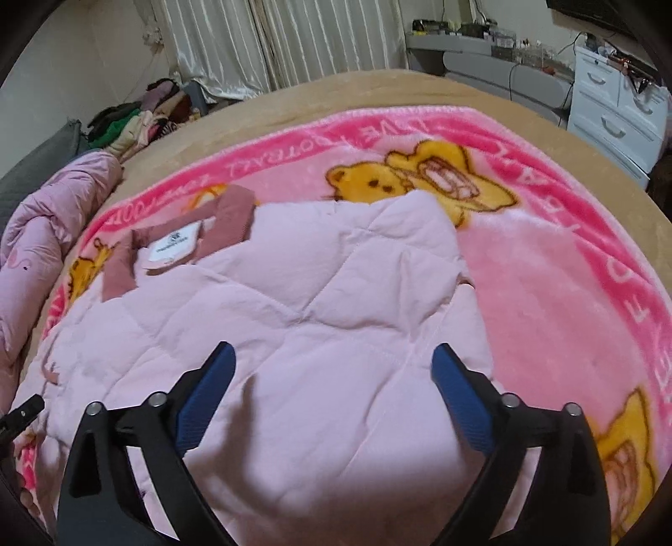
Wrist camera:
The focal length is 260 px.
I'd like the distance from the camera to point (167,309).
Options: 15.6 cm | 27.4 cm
15.6 cm
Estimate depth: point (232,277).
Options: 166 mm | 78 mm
166 mm
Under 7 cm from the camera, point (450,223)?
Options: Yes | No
No
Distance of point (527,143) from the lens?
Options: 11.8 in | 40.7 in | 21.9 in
11.8 in
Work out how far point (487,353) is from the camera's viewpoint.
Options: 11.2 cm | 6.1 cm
11.2 cm
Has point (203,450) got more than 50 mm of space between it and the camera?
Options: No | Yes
Yes
